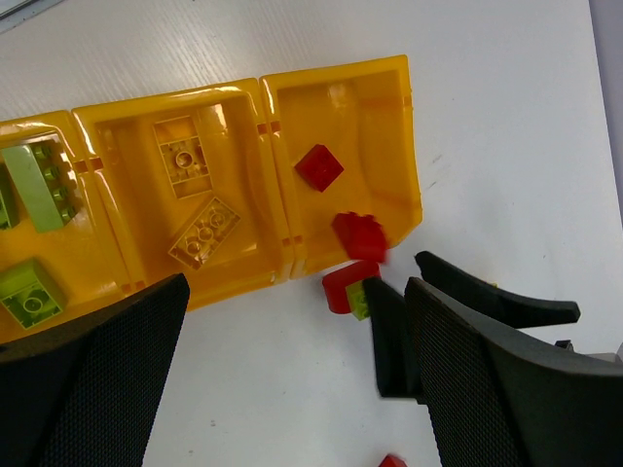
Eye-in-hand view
### Compute the distance along the gripper's forward axis from the finger tips to the lime green brick at pixel (33, 172).
About 12.2 cm

### How far left/right must the TCP travel to sit in line with the lime green brick at pixel (33, 172)?
Left: 19.3 cm

